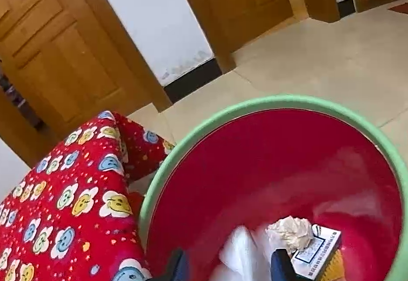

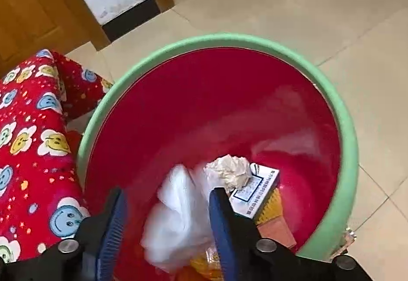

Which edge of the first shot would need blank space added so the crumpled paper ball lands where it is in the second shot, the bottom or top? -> Bottom
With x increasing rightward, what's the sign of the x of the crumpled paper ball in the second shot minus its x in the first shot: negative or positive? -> Negative
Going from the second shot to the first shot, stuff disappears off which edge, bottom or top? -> Bottom
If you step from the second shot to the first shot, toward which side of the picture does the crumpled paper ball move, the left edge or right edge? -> Right edge
